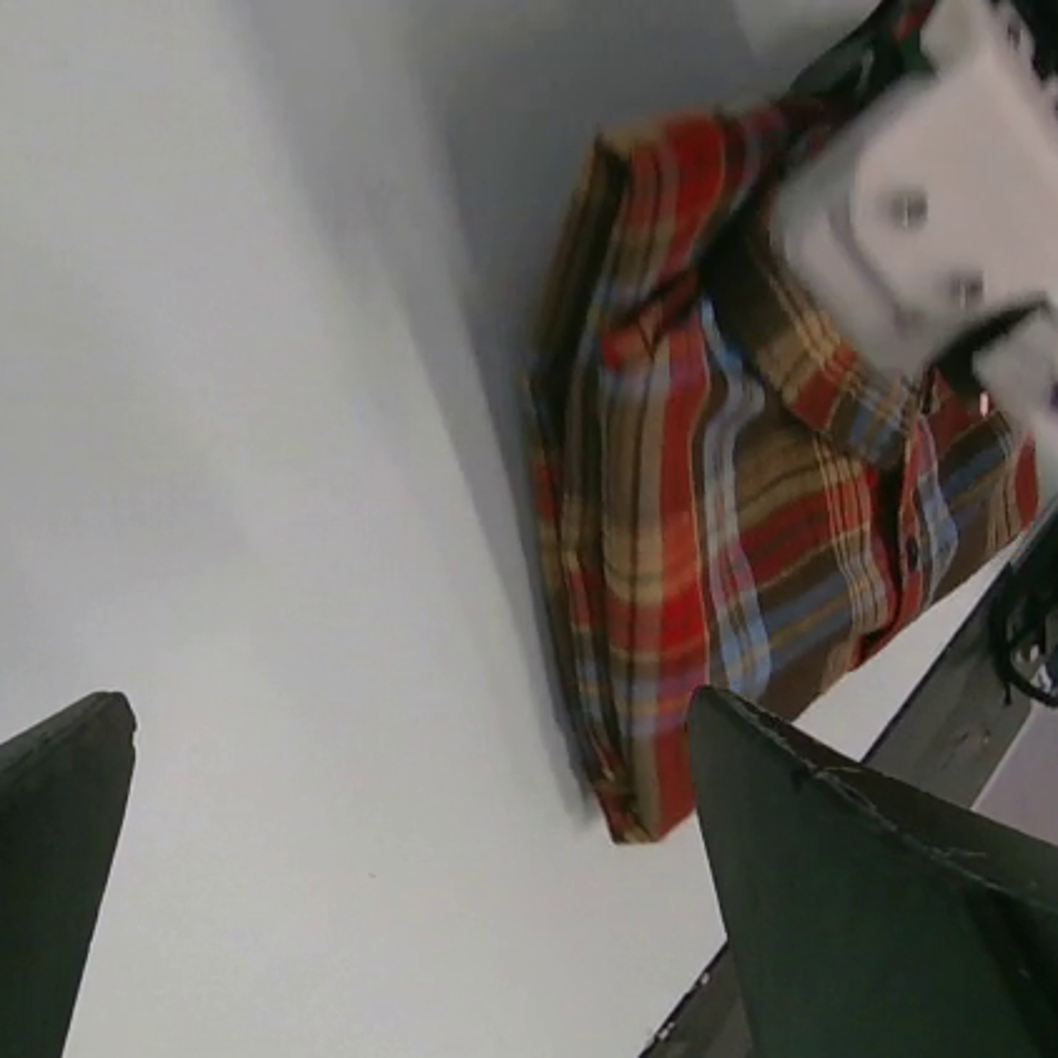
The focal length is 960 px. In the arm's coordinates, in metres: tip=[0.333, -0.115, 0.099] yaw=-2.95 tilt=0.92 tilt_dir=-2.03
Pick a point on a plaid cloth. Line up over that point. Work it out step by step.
Plaid cloth: pixel (755, 502)
Spot straight below the gripper: (165, 616)
Error right in the picture ~ 0.179 m
Error up in the picture ~ 0.016 m
Picture right, in the arm's axes = (cos(yaw), sin(yaw)) = (cos(-2.95), sin(-2.95)) = (-0.982, -0.190)
Picture up, in the arm's axes = (-sin(yaw), cos(yaw)) = (0.190, -0.982)
Move = error right * picture right + error up * picture up = 0.179 * (-0.982, -0.190) + 0.016 * (0.190, -0.982) = (-0.173, -0.050) m
New position = tip + move = (0.333, -0.115) + (-0.173, -0.050) = (0.160, -0.165) m
Length of the move = sqrt((-0.173)**2 + (-0.050)**2) = 0.180 m
Already lined up (within 0.02 m)? 0.180 >= 0.02, so no
